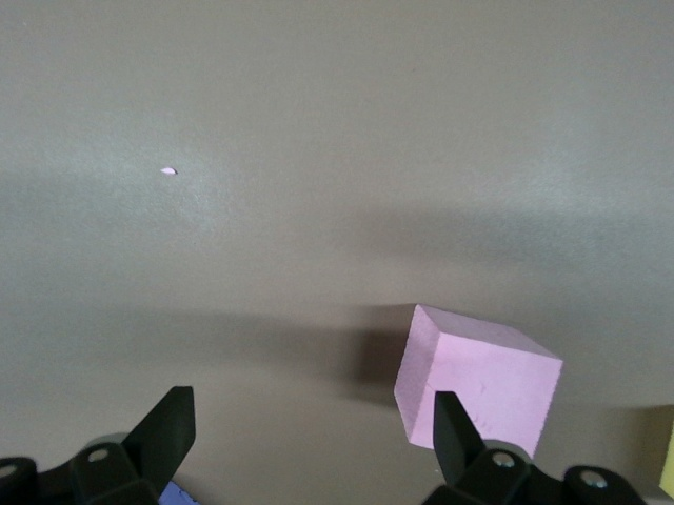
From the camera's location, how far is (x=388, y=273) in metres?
0.251

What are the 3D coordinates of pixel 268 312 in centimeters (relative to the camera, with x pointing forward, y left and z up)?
(25.3, 4.5, -3.5)

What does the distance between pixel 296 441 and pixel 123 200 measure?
7.28 inches

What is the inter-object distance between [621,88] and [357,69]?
15.8 centimetres

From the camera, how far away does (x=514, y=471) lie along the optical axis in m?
0.099

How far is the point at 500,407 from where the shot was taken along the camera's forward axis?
201 mm

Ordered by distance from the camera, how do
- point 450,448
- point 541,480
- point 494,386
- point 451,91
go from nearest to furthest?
1. point 541,480
2. point 450,448
3. point 494,386
4. point 451,91

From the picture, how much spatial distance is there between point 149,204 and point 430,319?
0.581 ft

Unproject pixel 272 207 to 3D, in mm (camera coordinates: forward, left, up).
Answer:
(245, 41, 30)

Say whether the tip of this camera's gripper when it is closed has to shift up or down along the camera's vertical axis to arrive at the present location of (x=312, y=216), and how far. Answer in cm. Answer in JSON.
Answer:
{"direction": "up", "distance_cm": 8.7}

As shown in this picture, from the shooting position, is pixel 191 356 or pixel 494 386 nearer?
pixel 494 386

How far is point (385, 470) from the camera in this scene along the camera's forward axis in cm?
26.7

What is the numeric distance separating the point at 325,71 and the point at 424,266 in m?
0.130

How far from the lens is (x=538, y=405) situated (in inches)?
7.90

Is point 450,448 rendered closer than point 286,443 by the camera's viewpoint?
Yes

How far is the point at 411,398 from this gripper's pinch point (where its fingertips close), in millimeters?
72

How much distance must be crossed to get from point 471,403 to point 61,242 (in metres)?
0.251

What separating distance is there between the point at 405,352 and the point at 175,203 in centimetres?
16.7

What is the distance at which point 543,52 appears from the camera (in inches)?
9.35

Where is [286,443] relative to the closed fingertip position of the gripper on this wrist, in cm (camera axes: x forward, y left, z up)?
(9.9, 2.4, -5.9)

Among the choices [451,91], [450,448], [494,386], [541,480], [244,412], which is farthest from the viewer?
[244,412]

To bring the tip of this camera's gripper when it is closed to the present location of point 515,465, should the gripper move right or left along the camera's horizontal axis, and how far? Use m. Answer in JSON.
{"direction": "right", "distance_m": 0.054}

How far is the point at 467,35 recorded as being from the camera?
23.6 cm

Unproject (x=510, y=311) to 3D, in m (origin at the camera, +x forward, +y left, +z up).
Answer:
(0.256, -0.107, -0.035)

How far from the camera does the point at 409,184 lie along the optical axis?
0.245 meters

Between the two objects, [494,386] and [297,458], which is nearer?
[494,386]

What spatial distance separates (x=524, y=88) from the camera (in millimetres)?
240
